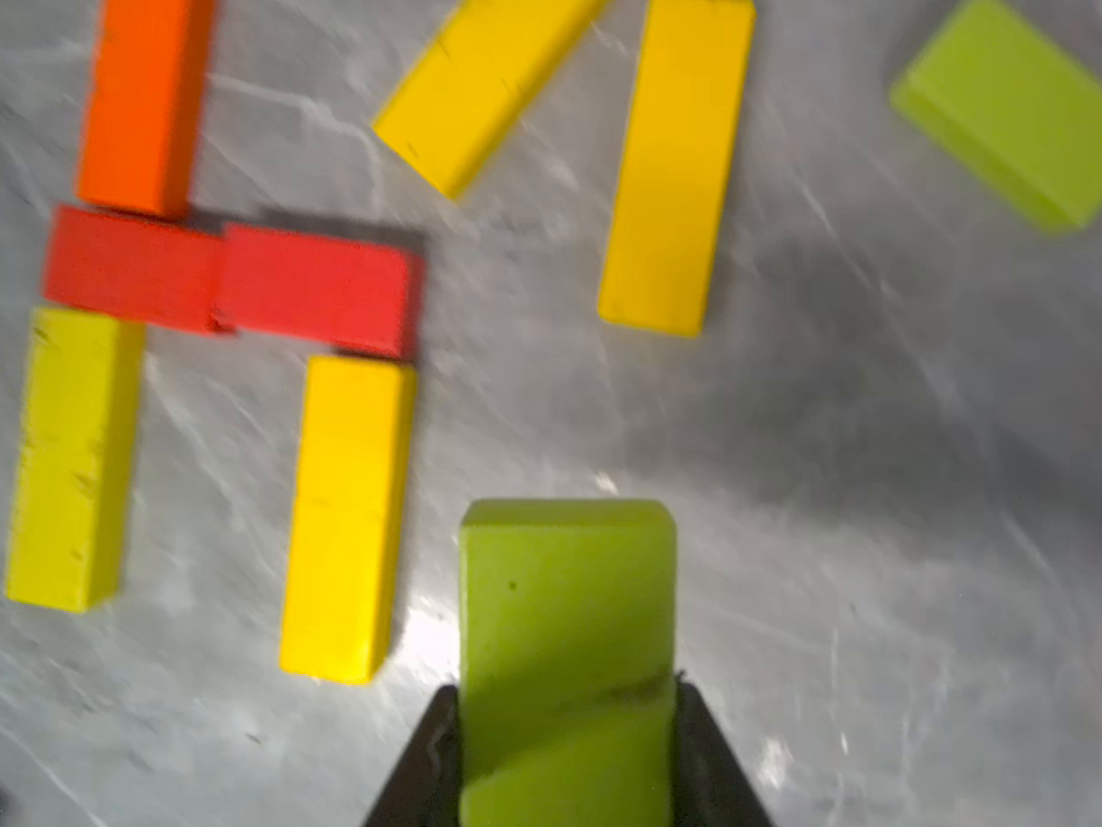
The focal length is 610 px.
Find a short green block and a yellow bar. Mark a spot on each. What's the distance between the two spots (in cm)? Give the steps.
Short green block: at (1005, 101), depth ≈ 16.4 cm
Yellow bar: at (669, 202), depth ≈ 17.2 cm
Offset in the image plane ≈ 9.2 cm
Depth offset = 17.2 − 16.4 = 0.8 cm
Straight-line distance = √(offset in the image plane² + depth offset²) = √(9.2² + 0.8²) = 9.2 cm
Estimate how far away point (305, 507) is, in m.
0.18
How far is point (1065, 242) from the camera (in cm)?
17.4
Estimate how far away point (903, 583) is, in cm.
17.9
